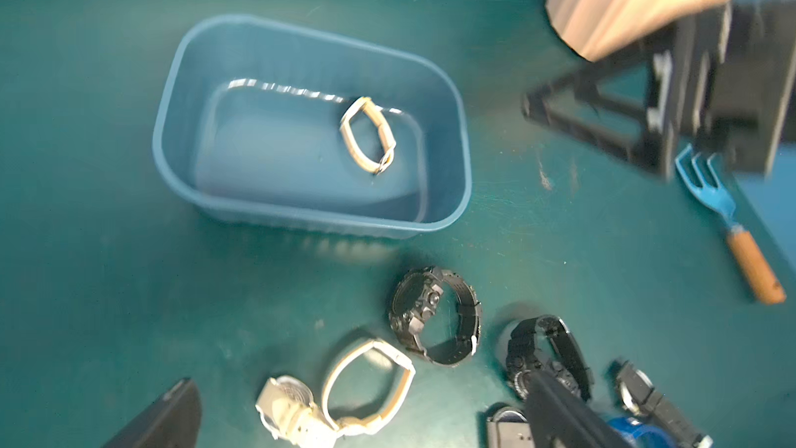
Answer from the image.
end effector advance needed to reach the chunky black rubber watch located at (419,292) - 5 in.
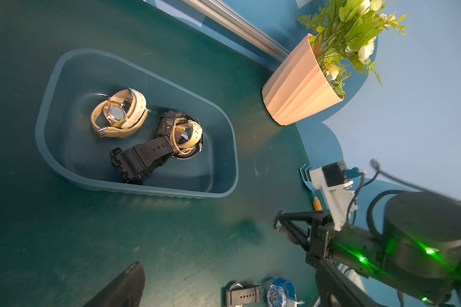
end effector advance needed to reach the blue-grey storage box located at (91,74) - 7 in.
